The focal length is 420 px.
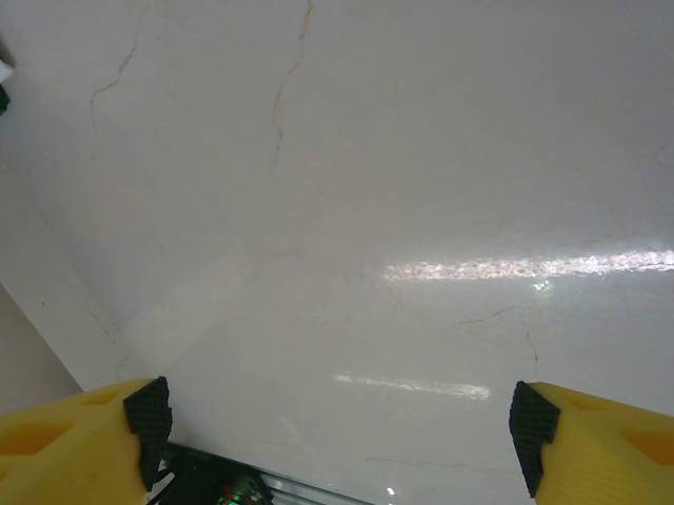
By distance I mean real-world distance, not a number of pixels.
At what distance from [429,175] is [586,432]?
0.498 feet

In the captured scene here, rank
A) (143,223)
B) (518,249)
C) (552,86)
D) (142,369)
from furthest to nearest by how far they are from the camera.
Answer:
(142,369), (143,223), (518,249), (552,86)

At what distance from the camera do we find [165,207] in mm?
311

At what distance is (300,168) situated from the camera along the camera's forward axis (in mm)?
237

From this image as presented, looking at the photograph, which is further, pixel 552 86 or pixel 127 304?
pixel 127 304

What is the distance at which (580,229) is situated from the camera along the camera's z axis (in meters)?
0.183

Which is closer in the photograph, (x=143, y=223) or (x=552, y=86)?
(x=552, y=86)

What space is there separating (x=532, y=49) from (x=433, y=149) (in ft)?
0.184

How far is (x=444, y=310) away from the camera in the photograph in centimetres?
24.0

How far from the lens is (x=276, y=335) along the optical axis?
0.327 meters

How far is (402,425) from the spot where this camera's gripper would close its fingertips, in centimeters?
24.6

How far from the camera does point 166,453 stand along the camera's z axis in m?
0.580

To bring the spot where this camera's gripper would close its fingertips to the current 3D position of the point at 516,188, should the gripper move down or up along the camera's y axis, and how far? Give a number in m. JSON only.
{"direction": "up", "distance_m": 0.063}

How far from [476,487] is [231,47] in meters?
0.344

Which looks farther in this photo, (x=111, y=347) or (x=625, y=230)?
(x=111, y=347)

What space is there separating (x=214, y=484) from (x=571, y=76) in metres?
0.568

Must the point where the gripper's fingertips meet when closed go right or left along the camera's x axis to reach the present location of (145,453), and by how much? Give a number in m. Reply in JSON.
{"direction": "left", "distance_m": 0.040}

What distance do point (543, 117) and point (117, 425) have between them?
0.178m

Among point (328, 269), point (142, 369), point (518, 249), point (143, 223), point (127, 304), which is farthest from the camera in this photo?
point (142, 369)

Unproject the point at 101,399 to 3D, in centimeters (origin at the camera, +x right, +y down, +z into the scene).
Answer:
(-4.5, 2.8, 7.9)

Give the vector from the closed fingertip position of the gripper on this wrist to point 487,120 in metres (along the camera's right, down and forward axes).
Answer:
(0.065, -0.091, 0.084)

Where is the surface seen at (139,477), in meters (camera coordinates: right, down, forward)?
(-0.039, 0.045, 0.082)

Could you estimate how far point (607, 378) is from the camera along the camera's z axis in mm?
214

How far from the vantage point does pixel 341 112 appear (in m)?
0.207

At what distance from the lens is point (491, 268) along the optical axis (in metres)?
0.213

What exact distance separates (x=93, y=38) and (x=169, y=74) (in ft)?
0.206

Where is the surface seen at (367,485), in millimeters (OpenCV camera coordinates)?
(30, 219, 387)
